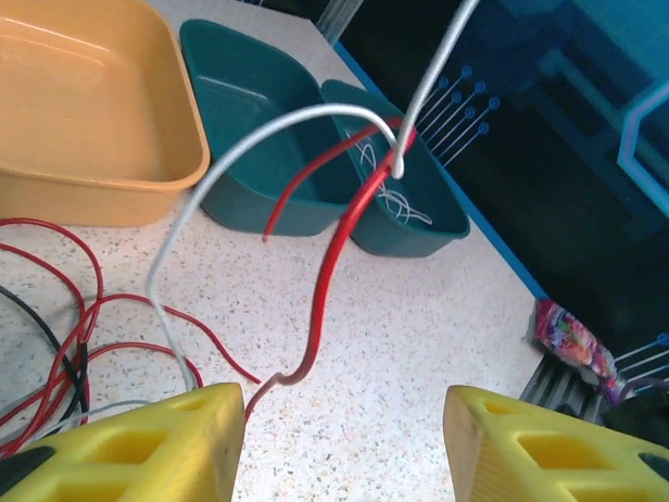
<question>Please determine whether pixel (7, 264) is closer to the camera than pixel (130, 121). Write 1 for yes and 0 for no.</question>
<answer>1</answer>
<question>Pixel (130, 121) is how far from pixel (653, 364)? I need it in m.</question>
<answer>roughly 0.778 m</answer>
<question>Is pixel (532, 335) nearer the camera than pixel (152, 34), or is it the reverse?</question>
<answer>pixel (152, 34)</answer>
